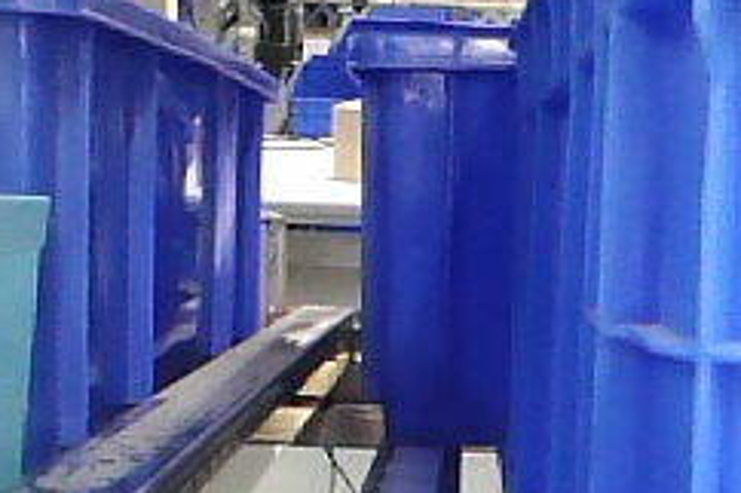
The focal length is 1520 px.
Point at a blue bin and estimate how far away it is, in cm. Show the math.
Position in the image: (439, 84)
Endpoints: (433, 22), (433, 442)
Size in the image = 442 - 22 = 420 px
Actual size ~ 17.0 cm
Distance from the camera = focal length * actual size / size in the image = 1520 * 17.0 / 420 = 61.5 cm
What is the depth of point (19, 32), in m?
0.455
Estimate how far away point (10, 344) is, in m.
0.437
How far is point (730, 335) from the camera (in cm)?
20.4
